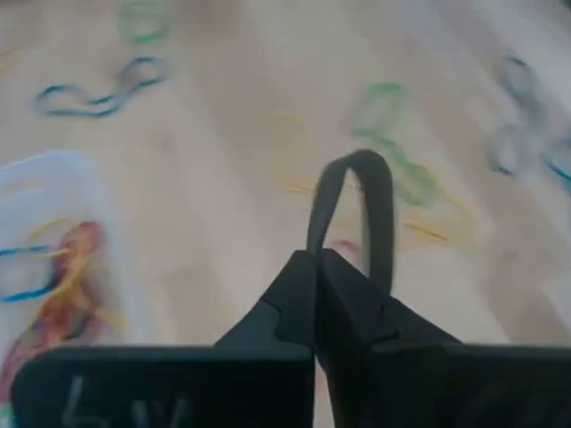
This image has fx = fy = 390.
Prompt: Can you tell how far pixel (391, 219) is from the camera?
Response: 14in

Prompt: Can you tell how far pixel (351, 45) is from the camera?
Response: 17in

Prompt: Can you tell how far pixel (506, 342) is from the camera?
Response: 12in

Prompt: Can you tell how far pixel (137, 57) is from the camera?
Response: 16in

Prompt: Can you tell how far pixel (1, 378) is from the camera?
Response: 11in

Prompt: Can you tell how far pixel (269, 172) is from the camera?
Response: 14in

